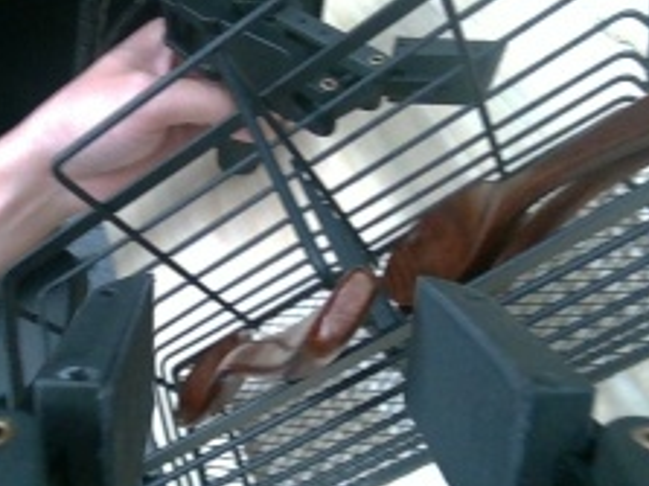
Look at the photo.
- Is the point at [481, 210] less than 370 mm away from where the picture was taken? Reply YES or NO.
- YES
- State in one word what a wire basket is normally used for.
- Storage
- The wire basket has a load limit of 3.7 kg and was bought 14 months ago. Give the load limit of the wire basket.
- 3.7 kg
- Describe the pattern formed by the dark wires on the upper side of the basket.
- The wires form rows of roughly parallel lines.
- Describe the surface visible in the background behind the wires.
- It is a pale, light-coloured surface that looks like a floor.
